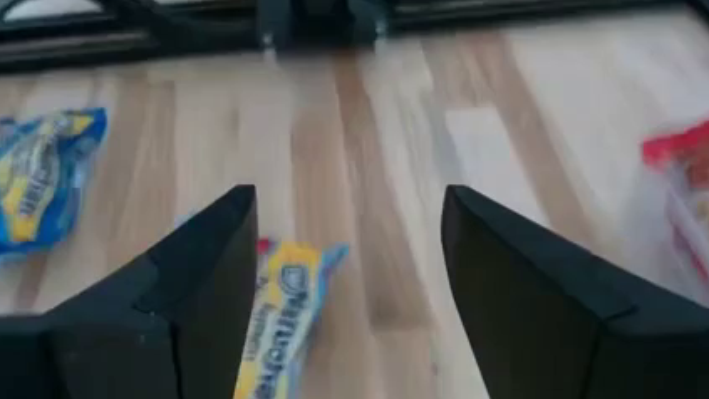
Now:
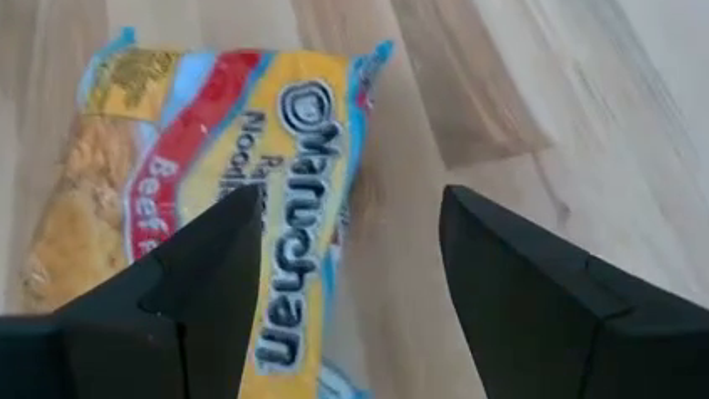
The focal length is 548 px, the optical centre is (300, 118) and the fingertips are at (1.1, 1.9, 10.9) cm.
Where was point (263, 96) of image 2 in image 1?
[270, 269]
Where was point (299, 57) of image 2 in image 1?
[292, 248]
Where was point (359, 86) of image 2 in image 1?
[324, 270]
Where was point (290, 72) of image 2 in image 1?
[286, 257]
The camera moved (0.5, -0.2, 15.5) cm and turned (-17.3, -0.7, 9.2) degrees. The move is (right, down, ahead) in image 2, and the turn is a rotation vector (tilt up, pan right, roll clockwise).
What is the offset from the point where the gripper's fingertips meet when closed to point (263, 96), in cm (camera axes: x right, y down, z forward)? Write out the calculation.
Match in image 1: (270, 269)
Lens distortion: small
With the camera's turn undone = (270, 269) rotated by (17.3, 0.7, -9.2) degrees = (288, 103)
Disparity in x = 288 - 263 = 25 px
Pixels from centre = 288 - 300 = -12 px
Depth = (focal length × move right - pixels from centre × move ahead) / disparity = (548 × 0.5 - (-12) × 15.5) / 25 = (274 - (-186)) / 25 = 460 / 25 = 18.4 cm
Right of the camera = (x - centre x) × depth / focal length = (263 - 300) × 18.4 / 548 = -1.2 cm
Down from the camera = (y - centre y) × depth / focal length = (96 - 118) × 18.4 / 548 = -0.7 cm
Offset = (right, down, depth) - fingertips = (-1.2, -0.7, 18.4) - (1.1, 1.9, 10.9) = (-2.3, -2.6, 7.5) cm
Is that point where the fingertips would close? no
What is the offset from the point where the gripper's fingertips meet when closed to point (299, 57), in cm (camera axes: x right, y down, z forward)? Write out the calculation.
Match in image 1: (292, 248)
Lens distortion: small
With the camera's turn undone = (292, 248) rotated by (17.3, 0.7, -9.2) degrees = (306, 80)
Disparity in y = 80 - 57 = 23 px
Pixels from centre = 80 - 118 = -38 px
Depth = (focal length × move down - pixels from centre × move ahead) / disparity = (548 × (-0.2) - (-38) × 15.5) / 23 = (-109.6 - (-589)) / 23 = 479.4 / 23 = 20.8 cm
Right of the camera = (x - centre x) × depth / focal length = (299 - 300) × 20.8 / 548 = 0.0 cm
Down from the camera = (y - centre y) × depth / focal length = (57 - 118) × 20.8 / 548 = -2.3 cm
Offset = (right, down, depth) - fingertips = (0.0, -2.3, 20.8) - (1.1, 1.9, 10.9) = (-1.1, -4.2, 9.9) cm
Is that point where the fingertips would close? no
